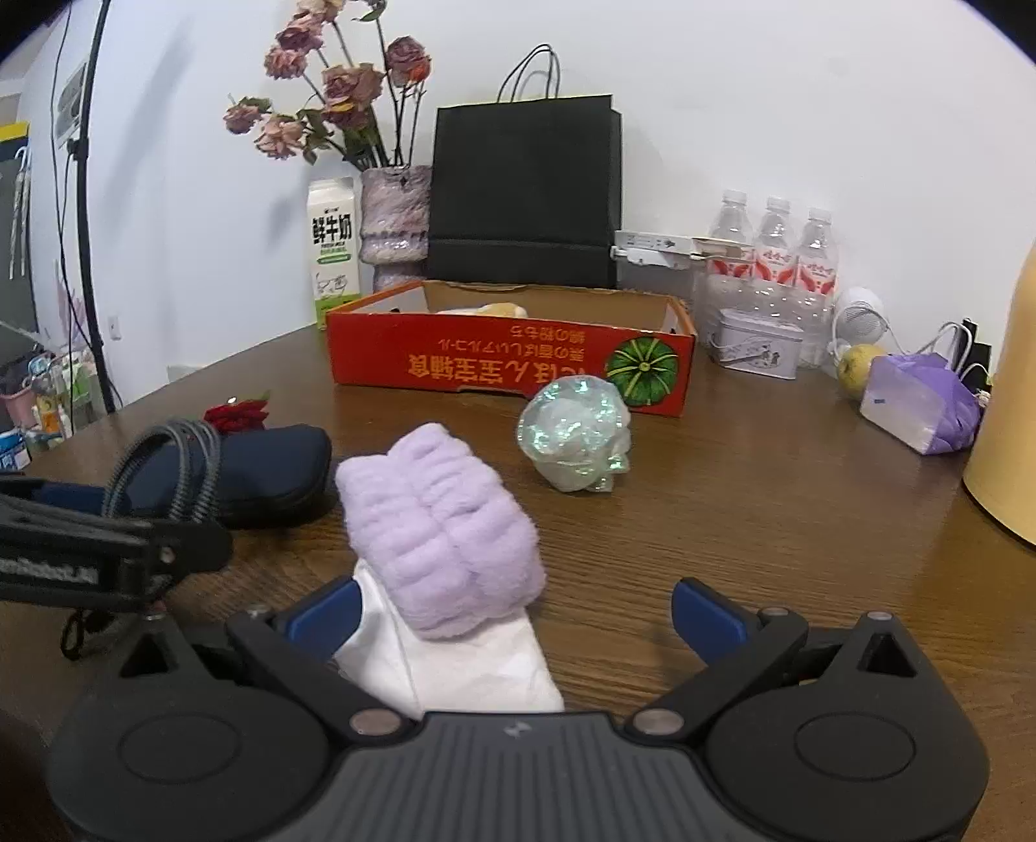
Operator: To slide the purple pouch toward the centre of the photo, which side of it should you push on, left or right?
Robot: right
Operator: In the picture, is moving to the purple pouch from the centre a move away from or towards the left edge?
Robot: away from
